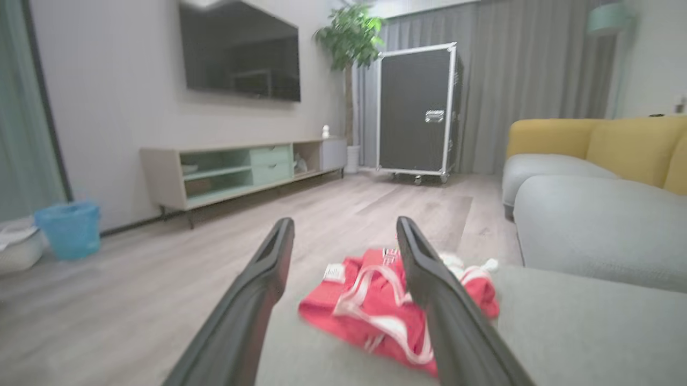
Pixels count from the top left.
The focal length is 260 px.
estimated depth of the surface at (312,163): 284cm
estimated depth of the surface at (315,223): 175cm
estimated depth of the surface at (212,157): 203cm
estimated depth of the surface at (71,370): 67cm
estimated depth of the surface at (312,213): 196cm
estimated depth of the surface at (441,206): 206cm
